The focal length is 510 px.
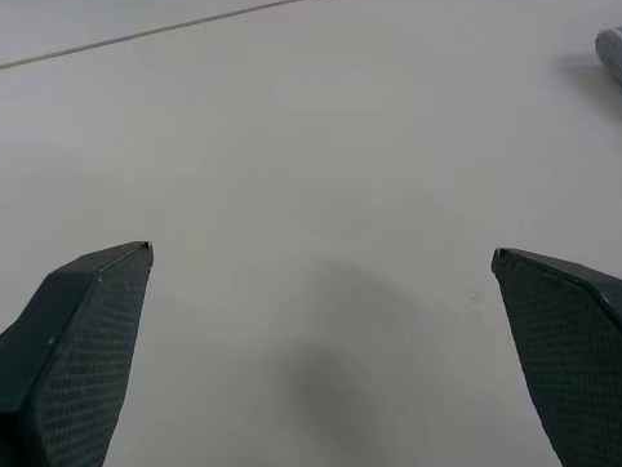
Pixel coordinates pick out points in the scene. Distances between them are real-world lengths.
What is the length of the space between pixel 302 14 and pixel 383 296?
0.631 ft

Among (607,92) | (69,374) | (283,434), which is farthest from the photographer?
(607,92)

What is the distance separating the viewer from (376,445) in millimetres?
99

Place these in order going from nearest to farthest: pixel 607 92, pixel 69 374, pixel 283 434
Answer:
pixel 69 374 < pixel 283 434 < pixel 607 92

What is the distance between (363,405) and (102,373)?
5.7 centimetres

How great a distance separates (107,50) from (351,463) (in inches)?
8.43

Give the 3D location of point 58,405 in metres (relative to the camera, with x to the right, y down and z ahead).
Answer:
(-0.031, 0.021, 0.060)

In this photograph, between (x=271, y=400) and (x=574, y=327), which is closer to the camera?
(x=574, y=327)

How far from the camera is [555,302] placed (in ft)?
0.267

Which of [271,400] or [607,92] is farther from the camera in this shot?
[607,92]

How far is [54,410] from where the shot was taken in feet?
0.194

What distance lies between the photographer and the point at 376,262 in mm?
141

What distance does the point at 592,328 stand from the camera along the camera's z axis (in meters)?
0.072

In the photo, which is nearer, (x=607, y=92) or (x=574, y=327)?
(x=574, y=327)

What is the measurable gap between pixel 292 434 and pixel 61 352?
0.056m

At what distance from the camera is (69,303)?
2.59 inches

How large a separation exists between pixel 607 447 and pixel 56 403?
0.229 feet

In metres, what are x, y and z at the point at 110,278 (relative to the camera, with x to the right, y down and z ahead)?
(-0.031, 0.007, 0.076)

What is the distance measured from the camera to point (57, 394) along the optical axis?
6.0 cm

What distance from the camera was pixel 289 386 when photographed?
0.112 meters

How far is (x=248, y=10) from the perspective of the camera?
0.895 feet

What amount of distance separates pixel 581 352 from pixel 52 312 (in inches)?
2.86

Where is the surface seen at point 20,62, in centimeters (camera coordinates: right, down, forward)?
(-13.4, -7.9, 22.6)
